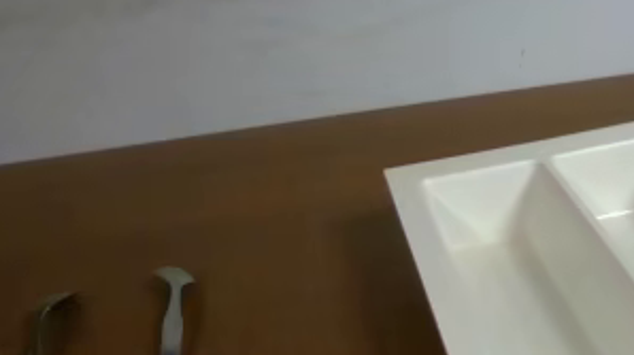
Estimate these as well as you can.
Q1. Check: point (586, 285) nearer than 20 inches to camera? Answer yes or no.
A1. yes

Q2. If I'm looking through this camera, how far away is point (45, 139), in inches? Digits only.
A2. 24.8

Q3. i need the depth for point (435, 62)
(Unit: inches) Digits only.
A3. 23.5

